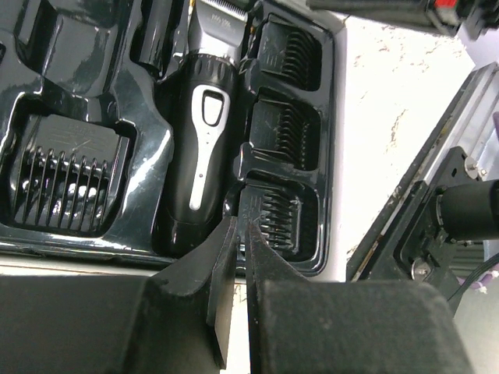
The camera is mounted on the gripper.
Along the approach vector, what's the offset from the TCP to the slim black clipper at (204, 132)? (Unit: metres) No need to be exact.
Approx. 0.06m
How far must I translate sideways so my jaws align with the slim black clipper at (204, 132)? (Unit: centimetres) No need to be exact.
Left by 2cm
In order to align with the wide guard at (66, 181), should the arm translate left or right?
Left
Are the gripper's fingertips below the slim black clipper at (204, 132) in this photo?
Yes
